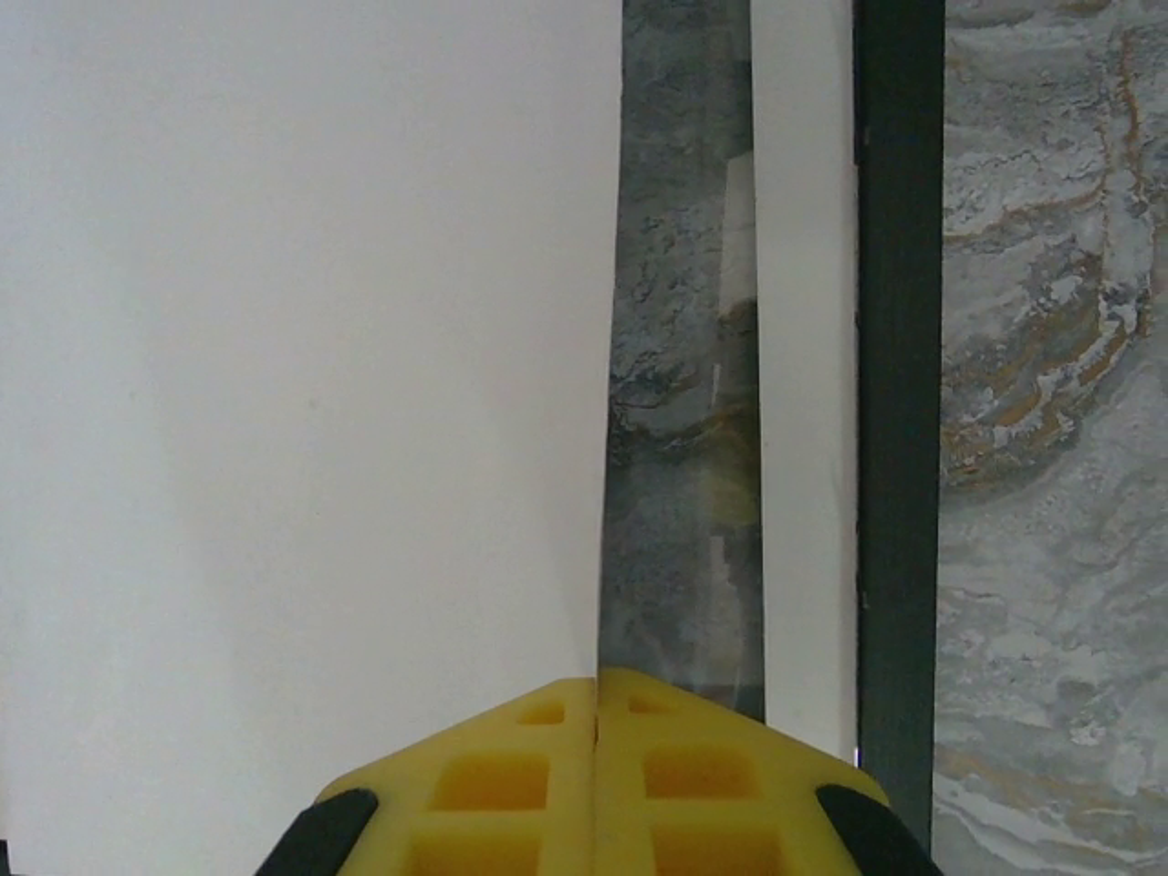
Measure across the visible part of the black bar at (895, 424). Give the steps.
Physical size: about 2.1 cm
Edge pixels: (858, 424), (938, 424)
Apparent size = 938 - 858 = 80 px
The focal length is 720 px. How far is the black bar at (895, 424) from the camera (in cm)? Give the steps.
Distance = focal length * physical size / apparent size = 720 * 2.1 / 80 = 18.9 cm
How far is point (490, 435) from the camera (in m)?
0.200
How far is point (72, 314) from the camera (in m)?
0.217
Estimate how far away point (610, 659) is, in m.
0.231
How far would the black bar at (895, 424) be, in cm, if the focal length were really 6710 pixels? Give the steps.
Distance = focal length * physical size / apparent size = 6710 * 2.1 / 80 = 176.1 cm
